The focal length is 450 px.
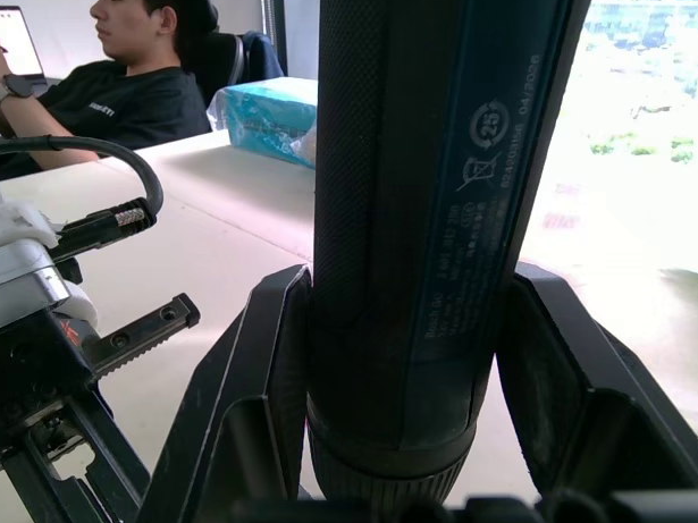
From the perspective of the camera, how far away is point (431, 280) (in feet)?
0.221

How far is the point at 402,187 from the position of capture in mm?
63

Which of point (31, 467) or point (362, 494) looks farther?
point (31, 467)

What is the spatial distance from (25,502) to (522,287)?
14.8cm

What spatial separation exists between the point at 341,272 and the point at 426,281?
1.4 centimetres

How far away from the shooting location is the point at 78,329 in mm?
150

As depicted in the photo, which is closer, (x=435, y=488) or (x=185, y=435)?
(x=185, y=435)

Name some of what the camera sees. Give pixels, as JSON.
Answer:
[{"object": "person", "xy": [136, 70]}]

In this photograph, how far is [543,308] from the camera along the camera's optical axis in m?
0.069

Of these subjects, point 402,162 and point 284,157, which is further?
point 284,157

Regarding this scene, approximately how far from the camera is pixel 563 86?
61 millimetres

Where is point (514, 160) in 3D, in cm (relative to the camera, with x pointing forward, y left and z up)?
(6.2, -2.3, 1.4)

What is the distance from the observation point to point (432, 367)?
7.5cm

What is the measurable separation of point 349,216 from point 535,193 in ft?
0.093

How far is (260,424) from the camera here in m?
0.061

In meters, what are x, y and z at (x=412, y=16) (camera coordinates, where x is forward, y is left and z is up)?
(0.055, -0.008, 0.031)

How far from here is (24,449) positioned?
0.430ft
